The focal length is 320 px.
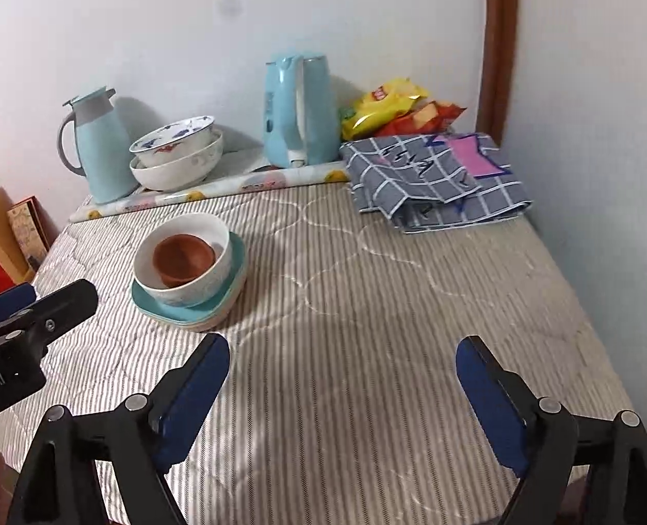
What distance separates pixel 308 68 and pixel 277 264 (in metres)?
0.32

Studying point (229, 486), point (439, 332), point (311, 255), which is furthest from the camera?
point (311, 255)

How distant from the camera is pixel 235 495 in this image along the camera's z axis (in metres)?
0.22

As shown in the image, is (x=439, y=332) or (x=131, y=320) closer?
(x=439, y=332)

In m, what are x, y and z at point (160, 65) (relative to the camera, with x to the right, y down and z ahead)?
(-0.353, -0.408, 0.511)

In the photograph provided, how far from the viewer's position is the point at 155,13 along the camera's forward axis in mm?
429

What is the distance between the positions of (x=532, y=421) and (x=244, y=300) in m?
0.34

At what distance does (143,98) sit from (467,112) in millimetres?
749

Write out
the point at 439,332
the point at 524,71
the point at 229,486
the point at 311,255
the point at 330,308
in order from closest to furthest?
the point at 229,486 → the point at 439,332 → the point at 330,308 → the point at 311,255 → the point at 524,71

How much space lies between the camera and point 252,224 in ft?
1.54

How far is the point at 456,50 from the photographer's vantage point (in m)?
0.54

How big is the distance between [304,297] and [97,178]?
519 mm

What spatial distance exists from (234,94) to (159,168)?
24.2 centimetres

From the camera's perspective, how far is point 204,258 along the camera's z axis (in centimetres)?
34.8

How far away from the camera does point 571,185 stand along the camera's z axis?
42.4cm

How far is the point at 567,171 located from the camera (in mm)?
428

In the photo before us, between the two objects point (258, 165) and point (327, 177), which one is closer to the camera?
point (327, 177)

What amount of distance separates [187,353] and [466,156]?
1.603 feet

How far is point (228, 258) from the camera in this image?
1.105 feet

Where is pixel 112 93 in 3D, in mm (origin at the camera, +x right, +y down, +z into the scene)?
(-451, -346, 488)

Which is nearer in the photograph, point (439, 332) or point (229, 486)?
point (229, 486)

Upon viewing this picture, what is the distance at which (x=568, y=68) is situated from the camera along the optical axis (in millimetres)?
341

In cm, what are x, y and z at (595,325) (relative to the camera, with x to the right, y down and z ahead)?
(46.6, 11.5, 39.1)
